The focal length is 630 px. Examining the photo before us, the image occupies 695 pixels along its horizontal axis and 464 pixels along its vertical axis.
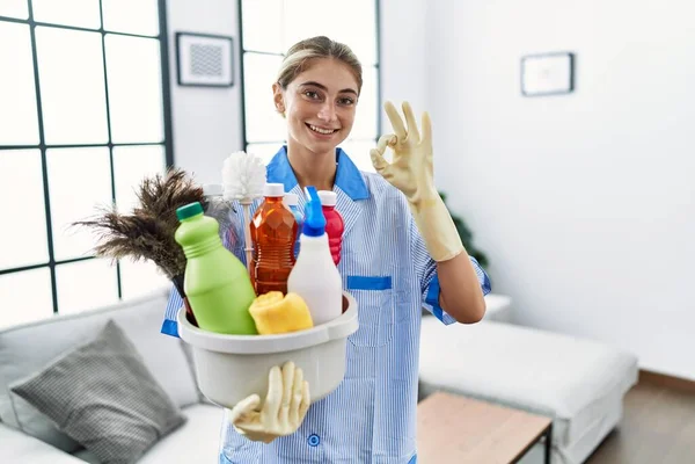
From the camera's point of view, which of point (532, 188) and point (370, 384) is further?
point (532, 188)

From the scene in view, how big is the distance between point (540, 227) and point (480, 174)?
50 cm

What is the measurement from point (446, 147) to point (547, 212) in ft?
2.55

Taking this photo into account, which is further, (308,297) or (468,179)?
(468,179)

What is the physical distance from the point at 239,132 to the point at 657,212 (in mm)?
2148

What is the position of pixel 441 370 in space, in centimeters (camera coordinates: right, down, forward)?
(38, 56, 255)

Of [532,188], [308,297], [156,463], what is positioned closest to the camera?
[308,297]

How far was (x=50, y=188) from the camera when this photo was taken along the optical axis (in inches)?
89.3

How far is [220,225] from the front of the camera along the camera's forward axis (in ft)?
2.63

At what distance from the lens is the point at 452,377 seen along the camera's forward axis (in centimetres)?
251

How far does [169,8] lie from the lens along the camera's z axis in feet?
8.21

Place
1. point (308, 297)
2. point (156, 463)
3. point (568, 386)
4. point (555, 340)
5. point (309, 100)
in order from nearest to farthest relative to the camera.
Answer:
point (308, 297) → point (309, 100) → point (156, 463) → point (568, 386) → point (555, 340)

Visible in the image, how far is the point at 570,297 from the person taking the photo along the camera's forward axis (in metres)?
3.63

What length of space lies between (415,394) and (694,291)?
2747 mm

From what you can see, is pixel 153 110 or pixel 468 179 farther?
pixel 468 179

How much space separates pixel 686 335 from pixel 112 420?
9.25ft

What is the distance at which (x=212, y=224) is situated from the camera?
2.12 feet

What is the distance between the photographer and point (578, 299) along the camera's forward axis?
3598 millimetres

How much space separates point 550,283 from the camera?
3.69 meters

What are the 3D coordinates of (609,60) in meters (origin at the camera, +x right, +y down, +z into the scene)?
(1.38, -0.90, 3.32)

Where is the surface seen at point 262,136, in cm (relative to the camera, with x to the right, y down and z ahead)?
(-40, -45, 301)

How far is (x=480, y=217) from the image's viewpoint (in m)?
3.93

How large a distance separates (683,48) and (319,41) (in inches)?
110
